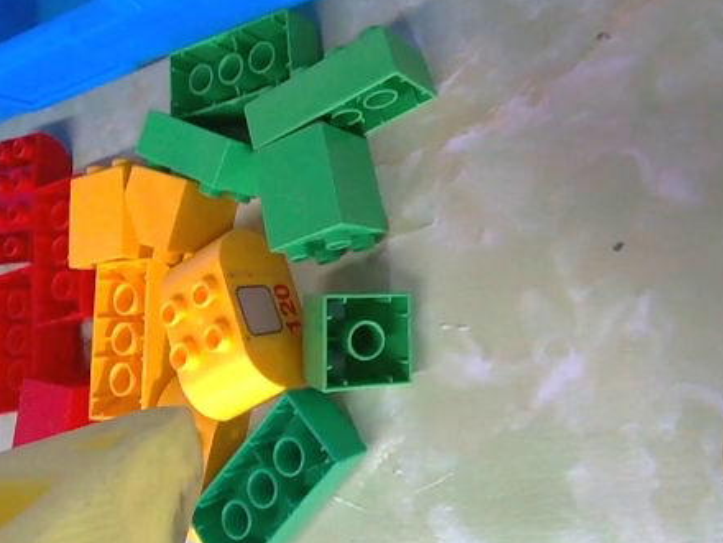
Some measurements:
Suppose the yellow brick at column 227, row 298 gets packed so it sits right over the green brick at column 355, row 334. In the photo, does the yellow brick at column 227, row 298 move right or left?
right

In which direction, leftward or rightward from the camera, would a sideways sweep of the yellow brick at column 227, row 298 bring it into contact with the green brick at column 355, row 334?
rightward

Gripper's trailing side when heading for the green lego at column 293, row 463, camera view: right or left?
right

